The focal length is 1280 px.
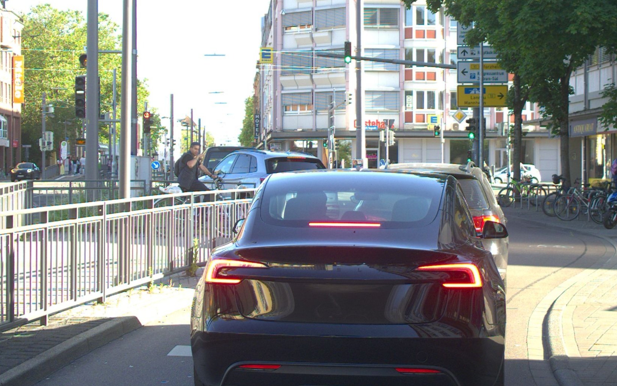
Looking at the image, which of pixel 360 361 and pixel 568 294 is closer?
pixel 360 361

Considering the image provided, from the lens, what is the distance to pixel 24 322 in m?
9.69

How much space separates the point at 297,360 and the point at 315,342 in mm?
136

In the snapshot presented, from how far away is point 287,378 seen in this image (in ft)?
22.5

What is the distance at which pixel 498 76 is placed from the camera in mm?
48904

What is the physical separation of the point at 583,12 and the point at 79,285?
63.0ft

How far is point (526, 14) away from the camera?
2900 cm

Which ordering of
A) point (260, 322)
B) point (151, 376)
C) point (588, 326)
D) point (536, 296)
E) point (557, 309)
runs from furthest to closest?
point (536, 296) → point (557, 309) → point (588, 326) → point (151, 376) → point (260, 322)

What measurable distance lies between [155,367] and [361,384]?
2.88m

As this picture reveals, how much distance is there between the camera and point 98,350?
9.83 metres

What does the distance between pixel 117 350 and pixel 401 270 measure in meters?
3.79

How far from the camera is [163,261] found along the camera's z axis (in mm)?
13158

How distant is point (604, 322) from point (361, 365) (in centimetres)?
575

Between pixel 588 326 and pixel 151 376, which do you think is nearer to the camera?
pixel 151 376

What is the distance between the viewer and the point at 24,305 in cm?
966

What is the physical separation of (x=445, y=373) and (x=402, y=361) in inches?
9.4

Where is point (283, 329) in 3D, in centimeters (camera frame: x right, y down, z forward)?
(-14, 72, 686)

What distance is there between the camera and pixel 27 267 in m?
9.80

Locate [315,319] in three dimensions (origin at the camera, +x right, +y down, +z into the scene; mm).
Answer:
(40, 673, 6891)

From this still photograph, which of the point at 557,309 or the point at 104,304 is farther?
the point at 557,309

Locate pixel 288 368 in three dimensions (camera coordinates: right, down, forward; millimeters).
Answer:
(-104, 926, 6797)

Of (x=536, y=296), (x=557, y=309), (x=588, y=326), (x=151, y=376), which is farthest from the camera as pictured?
(x=536, y=296)

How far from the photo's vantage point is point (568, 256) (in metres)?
19.6
